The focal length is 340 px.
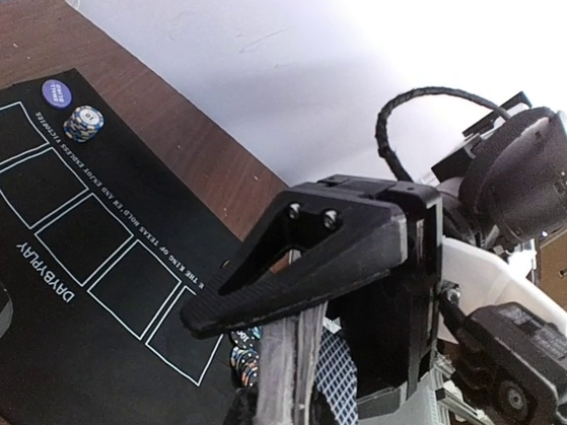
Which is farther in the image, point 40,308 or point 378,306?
point 40,308

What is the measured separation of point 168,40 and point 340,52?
1.126ft

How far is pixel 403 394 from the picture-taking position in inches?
5.42

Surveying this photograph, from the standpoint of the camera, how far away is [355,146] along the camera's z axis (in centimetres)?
71.3

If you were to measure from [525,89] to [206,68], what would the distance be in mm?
683

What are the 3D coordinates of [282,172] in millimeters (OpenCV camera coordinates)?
(-2, -88, 761)

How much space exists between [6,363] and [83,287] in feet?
0.355

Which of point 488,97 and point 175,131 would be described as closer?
point 175,131

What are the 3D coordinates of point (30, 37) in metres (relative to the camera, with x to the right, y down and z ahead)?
(-0.396, -0.285, 0.391)

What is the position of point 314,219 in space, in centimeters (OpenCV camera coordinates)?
(1.2, 0.3, 13.4)

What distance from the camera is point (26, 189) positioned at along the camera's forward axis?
0.282 meters

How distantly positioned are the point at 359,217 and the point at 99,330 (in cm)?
27.1

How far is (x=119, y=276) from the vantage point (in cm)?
32.0

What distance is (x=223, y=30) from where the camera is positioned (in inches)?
23.58

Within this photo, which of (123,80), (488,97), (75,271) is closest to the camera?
(75,271)

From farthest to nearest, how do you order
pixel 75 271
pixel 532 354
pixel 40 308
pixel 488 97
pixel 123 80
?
pixel 488 97 > pixel 123 80 > pixel 75 271 > pixel 40 308 > pixel 532 354

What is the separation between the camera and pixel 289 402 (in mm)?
79

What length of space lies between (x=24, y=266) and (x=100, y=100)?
28.2 cm

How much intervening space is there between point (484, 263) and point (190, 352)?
0.303 metres

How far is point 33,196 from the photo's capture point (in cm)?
28.5

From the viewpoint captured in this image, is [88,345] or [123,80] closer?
[88,345]

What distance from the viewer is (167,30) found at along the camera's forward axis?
0.601m

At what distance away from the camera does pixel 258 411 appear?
75 mm
